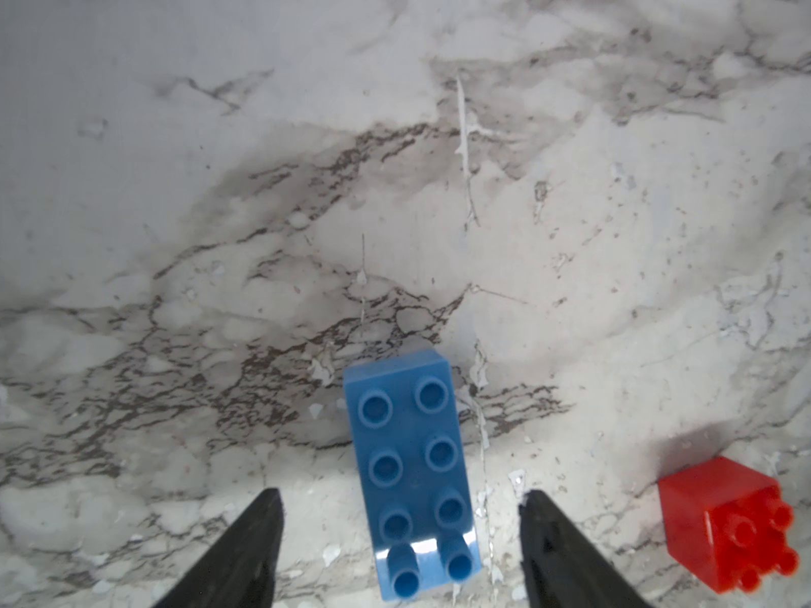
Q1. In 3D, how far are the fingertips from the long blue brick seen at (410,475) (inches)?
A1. approx. 0.3 inches

